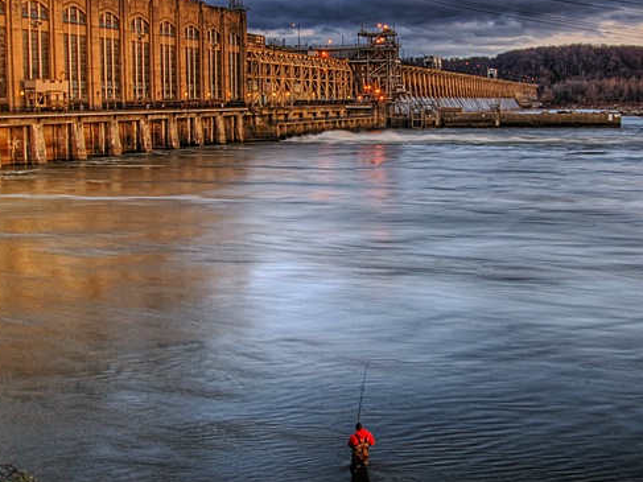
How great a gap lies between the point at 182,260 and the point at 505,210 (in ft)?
69.1

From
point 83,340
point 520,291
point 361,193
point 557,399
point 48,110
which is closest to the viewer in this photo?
point 557,399

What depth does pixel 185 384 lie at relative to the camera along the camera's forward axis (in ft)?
58.0

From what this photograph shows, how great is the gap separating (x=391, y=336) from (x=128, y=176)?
150 feet

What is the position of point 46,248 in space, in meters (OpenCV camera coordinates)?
(-9.39, 0.27, 34.18)

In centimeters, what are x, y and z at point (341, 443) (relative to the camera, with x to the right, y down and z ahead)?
(30, 301, 1475)

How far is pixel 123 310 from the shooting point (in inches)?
941

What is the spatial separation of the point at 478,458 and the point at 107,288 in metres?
15.1

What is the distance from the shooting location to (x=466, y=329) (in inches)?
863

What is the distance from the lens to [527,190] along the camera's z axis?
58773 mm

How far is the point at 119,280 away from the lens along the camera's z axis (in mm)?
28014

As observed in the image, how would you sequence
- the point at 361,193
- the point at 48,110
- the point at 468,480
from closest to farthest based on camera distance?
1. the point at 468,480
2. the point at 361,193
3. the point at 48,110

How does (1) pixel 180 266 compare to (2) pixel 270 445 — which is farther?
(1) pixel 180 266

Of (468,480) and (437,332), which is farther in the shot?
(437,332)

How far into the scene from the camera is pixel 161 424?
51.1 ft

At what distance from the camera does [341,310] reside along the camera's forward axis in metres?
24.1

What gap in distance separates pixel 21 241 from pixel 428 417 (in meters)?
23.9

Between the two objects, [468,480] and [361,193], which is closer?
[468,480]

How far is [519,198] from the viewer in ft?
177

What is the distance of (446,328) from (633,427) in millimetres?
7097

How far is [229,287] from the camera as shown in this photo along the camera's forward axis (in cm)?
2744

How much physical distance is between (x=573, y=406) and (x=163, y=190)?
41.5 metres

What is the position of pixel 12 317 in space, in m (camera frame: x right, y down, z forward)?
(-7.12, 1.76, 23.11)
